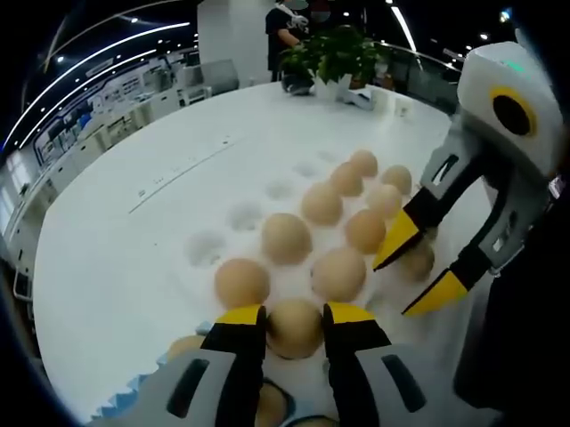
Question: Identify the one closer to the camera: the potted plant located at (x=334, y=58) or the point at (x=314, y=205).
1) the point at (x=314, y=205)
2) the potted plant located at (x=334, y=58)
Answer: 1) the point at (x=314, y=205)

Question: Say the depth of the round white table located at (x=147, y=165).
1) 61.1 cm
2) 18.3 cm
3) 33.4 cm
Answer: 3) 33.4 cm

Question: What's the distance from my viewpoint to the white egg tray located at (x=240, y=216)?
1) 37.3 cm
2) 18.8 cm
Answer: 2) 18.8 cm

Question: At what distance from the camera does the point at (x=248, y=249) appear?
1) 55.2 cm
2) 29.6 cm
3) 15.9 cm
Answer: 3) 15.9 cm

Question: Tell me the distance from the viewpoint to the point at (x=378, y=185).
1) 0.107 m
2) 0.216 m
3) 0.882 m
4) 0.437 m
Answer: 2) 0.216 m

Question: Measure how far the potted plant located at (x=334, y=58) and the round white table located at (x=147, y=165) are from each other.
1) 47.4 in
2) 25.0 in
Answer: 2) 25.0 in

